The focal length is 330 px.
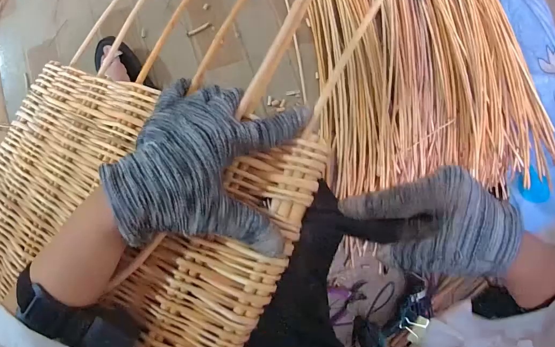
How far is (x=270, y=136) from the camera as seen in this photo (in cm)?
22.4

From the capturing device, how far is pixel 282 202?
0.234m

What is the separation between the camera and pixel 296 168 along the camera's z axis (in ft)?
0.780

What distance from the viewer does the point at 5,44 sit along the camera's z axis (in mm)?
542

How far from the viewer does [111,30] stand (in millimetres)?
641

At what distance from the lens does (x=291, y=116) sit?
0.233 m

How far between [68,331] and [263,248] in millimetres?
155

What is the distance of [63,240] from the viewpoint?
19.6 centimetres

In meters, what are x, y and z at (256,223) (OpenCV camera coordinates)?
(-0.013, 0.033, 0.214)

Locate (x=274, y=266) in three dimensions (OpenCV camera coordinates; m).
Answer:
(-0.001, 0.066, 0.229)

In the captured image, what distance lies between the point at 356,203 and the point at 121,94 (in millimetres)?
229

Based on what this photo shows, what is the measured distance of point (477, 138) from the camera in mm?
586

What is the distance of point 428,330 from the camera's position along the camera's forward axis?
0.325 m

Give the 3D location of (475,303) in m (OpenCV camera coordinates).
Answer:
(0.204, 0.128, 0.270)
